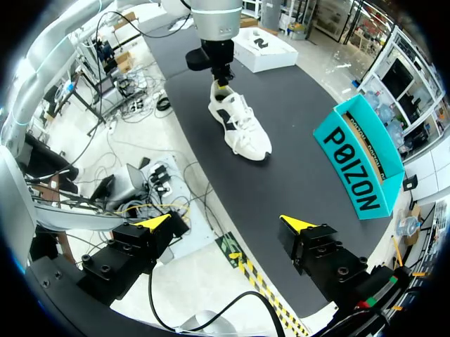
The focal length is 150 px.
The depth of the sneaker is 0.412 m.
The sneaker is roughly 0.104 m across.
